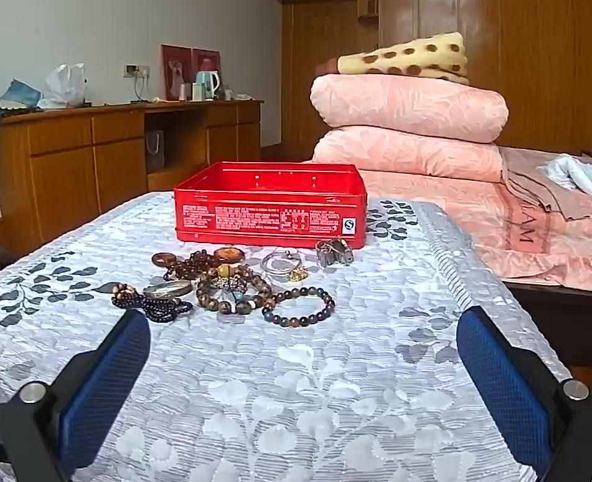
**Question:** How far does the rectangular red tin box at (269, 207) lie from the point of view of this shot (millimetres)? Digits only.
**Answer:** 464

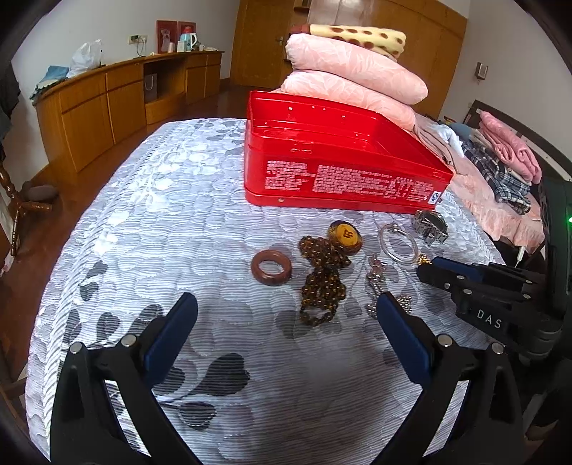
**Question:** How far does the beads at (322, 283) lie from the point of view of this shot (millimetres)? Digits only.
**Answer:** 147

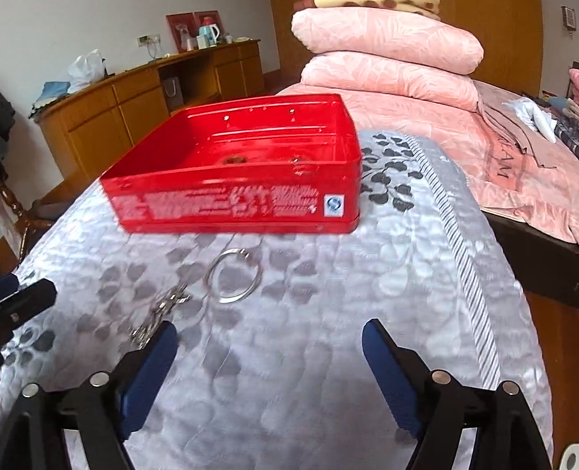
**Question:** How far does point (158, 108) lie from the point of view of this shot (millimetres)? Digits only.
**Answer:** 1589

